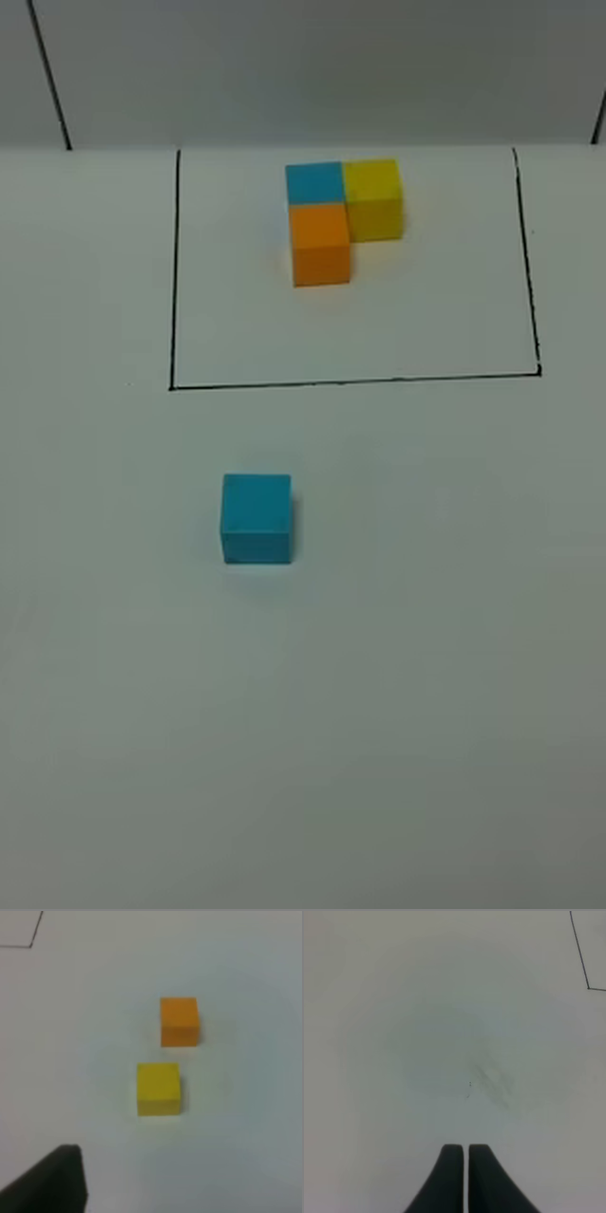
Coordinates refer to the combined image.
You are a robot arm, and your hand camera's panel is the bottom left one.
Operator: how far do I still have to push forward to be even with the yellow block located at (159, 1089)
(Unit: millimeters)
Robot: 221 millimeters in the pointing direction.
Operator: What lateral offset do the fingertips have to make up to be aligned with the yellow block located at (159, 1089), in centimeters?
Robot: From here, 3.1 centimeters to the left.
